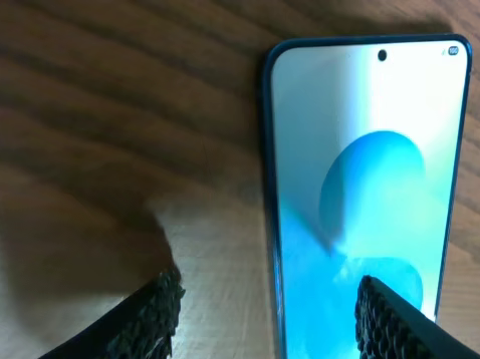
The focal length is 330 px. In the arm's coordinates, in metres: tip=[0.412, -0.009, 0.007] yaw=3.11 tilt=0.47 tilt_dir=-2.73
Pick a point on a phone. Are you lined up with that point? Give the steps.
Phone: at (364, 94)
Going straight down, the gripper lands at: (246, 271)
Offset right in the image ≈ 0.032 m
Offset up in the image ≈ 0.057 m
Image right, in the arm's axes = (cos(yaw), sin(yaw)) = (cos(3.11), sin(3.11)) = (-1.000, 0.032)
Image up, in the arm's axes = (-sin(yaw), cos(yaw)) = (-0.032, -1.000)
Move = offset right * image right + offset up * image up = 0.032 * (-1.000, 0.032) + 0.057 * (-0.032, -1.000) = (-0.034, -0.056) m
Target = tip + move = (0.412, -0.009) + (-0.034, -0.056) = (0.378, -0.065) m
Length of the move = sqrt((-0.034)^2 + (-0.056)^2) = 0.066 m
Lined up (within 0.02 m)? 0.066 >= 0.02, so no
